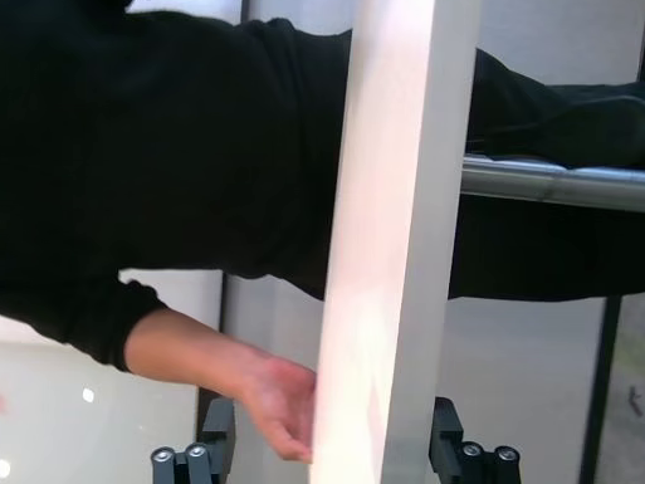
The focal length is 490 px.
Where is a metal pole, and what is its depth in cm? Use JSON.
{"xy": [592, 187], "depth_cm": 36.6}
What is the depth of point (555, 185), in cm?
36.9
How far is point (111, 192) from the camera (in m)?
0.560
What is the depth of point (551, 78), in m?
1.199
